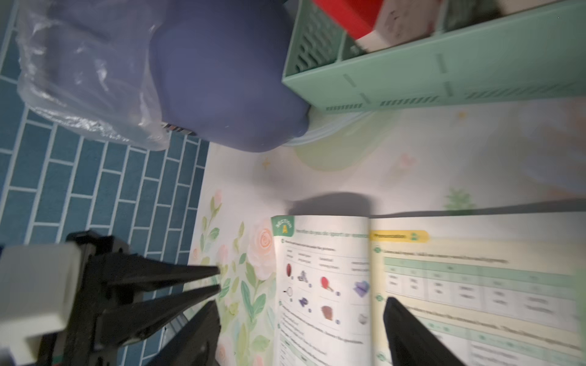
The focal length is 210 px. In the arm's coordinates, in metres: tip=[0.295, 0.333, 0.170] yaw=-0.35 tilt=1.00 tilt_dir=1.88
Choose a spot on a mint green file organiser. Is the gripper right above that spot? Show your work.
Mint green file organiser: at (515, 57)
Going straight down, the gripper lands at: (402, 274)
Offset right in the image ≈ 0.101 m
Offset up in the image ≈ 0.137 m
Image right, in the arm's axes = (cos(yaw), sin(yaw)) = (cos(-0.35), sin(-0.35)) = (0.939, -0.343)
Image up, in the arm's axes = (-sin(yaw), cos(yaw)) = (0.343, 0.939)
Move = offset right × image right + offset up × image up = 0.101 × (0.939, -0.343) + 0.137 × (0.343, 0.939) = (0.142, 0.094) m
Target = tip + move = (0.295, 0.333) + (0.142, 0.094) = (0.437, 0.427) m
Length of the move = √(0.142² + 0.094²) = 0.170 m
Lined up (within 0.02 m)? 0.170 ≥ 0.02, so no
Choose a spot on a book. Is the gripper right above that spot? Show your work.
Book: at (481, 275)
Going straight down, the gripper lands at: (402, 274)
Offset right in the image ≈ 0.060 m
Offset up in the image ≈ 0.005 m
Image right, in the arm's axes = (cos(yaw), sin(yaw)) = (cos(-0.35), sin(-0.35)) = (0.939, -0.343)
Image up, in the arm's axes = (-sin(yaw), cos(yaw)) = (0.343, 0.939)
Move = offset right × image right + offset up × image up = 0.060 × (0.939, -0.343) + 0.005 × (0.343, 0.939) = (0.058, -0.016) m
Target = tip + move = (0.295, 0.333) + (0.058, -0.016) = (0.353, 0.317) m
Length of the move = √(0.058² + (-0.016)²) = 0.060 m
Lined up (within 0.02 m)? 0.060 ≥ 0.02, so no
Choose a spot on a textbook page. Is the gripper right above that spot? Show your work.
Textbook page: at (322, 245)
Going straight down, the gripper lands at: (402, 274)
Offset right in the image ≈ -0.073 m
Offset up in the image ≈ 0.025 m
Image right, in the arm's axes = (cos(yaw), sin(yaw)) = (cos(-0.35), sin(-0.35)) = (0.939, -0.343)
Image up, in the arm's axes = (-sin(yaw), cos(yaw)) = (0.343, 0.939)
Move = offset right × image right + offset up × image up = -0.073 × (0.939, -0.343) + 0.025 × (0.343, 0.939) = (-0.060, 0.049) m
Target = tip + move = (0.295, 0.333) + (-0.060, 0.049) = (0.235, 0.382) m
Length of the move = √((-0.060)² + 0.049²) = 0.077 m
Lined up (within 0.02 m)? 0.077 ≥ 0.02, so no
